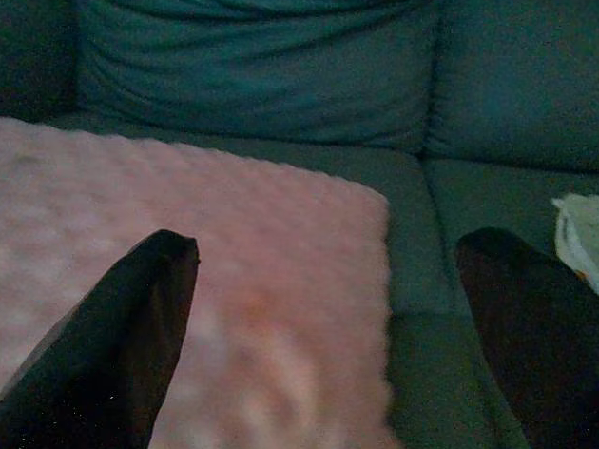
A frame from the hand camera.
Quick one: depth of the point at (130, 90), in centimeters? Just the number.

49.6

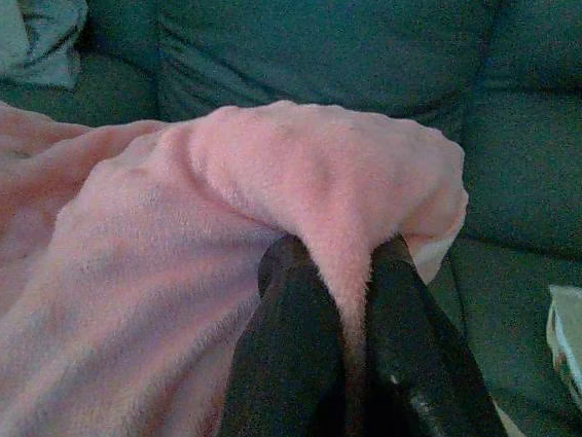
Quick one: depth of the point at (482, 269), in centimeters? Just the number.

55.4

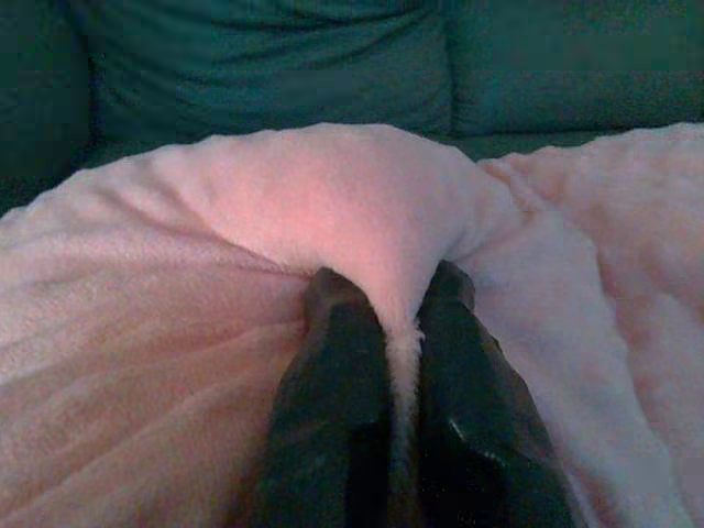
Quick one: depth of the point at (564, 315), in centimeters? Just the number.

10.5

